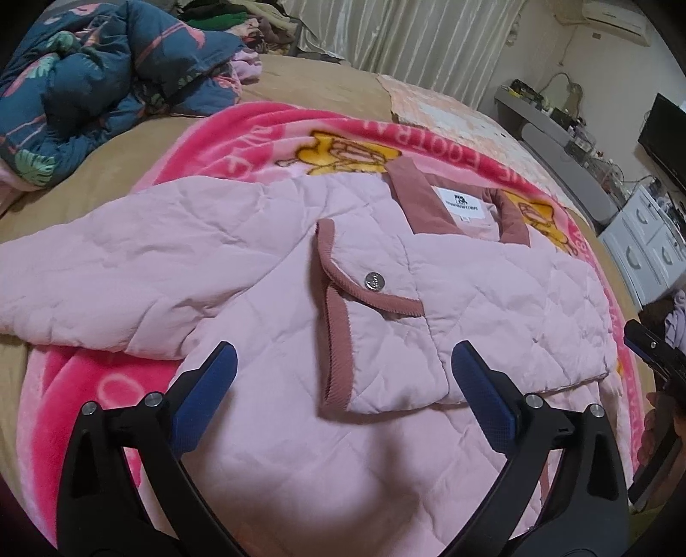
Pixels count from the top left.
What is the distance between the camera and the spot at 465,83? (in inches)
Somewhere near 74.1 inches.
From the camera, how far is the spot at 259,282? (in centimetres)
The camera is 18.5 centimetres from the spot at 259,282.
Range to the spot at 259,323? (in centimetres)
16.7 centimetres or so.
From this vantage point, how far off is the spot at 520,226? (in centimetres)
Around 31.8 centimetres.
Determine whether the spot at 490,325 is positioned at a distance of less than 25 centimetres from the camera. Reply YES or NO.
YES.
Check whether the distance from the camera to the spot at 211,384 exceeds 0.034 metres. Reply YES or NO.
YES.
